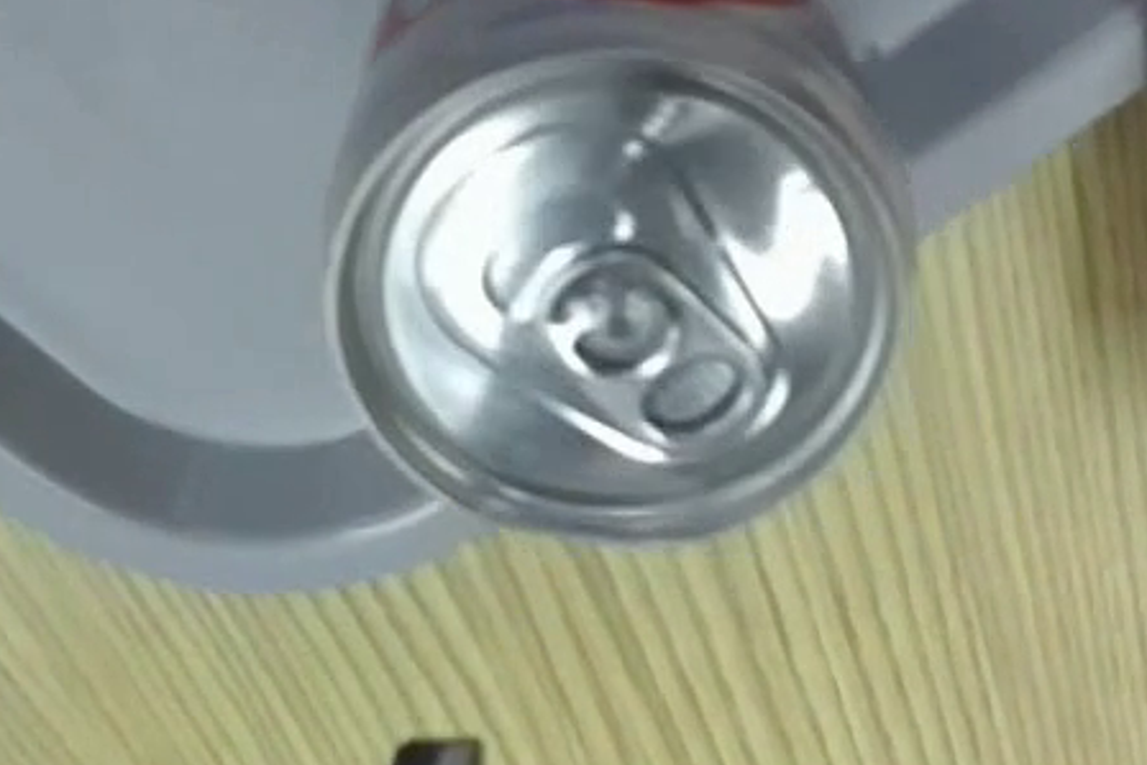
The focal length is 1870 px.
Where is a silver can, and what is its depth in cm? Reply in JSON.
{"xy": [628, 239], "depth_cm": 16.8}
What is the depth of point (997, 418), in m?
0.316
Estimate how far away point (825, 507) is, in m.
0.328
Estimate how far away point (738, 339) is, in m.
0.175
